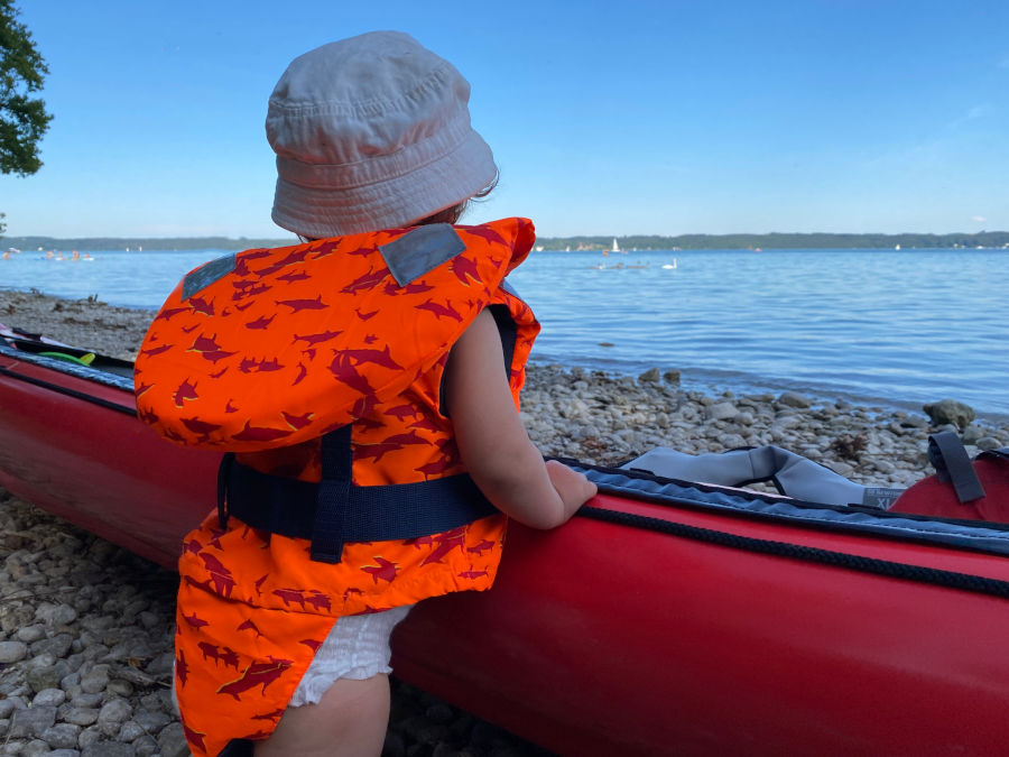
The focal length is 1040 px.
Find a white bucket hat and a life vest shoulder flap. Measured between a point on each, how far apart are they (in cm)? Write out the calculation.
White bucket hat: at (371, 137), depth ≈ 89.3 cm
Life vest shoulder flap: at (313, 332), depth ≈ 85.6 cm
Difference in the image plane ≈ 17.5 cm
Depth difference = 89.3 - 85.6 = 3.7 cm
Distance = sqrt(difference in the image plane^2 + depth difference^2) = sqrt(17.5^2 + 3.7^2) = 17.9 cm
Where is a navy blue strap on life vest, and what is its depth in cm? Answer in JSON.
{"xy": [345, 502], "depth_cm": 91.2}
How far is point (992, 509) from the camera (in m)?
1.22
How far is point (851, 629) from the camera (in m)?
0.91
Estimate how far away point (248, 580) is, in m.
0.92
